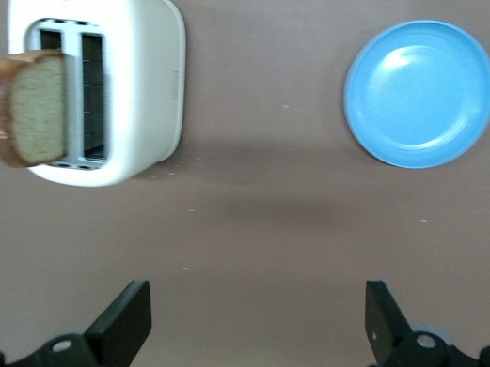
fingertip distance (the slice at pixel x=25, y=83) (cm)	29.1
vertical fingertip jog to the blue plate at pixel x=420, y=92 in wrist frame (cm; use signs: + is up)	11.2
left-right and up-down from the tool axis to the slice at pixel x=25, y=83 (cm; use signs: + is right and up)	[-21.6, 10.8]
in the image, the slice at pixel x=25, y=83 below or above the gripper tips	above
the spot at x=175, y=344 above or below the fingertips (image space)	below
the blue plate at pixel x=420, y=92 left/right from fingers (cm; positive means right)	20.1
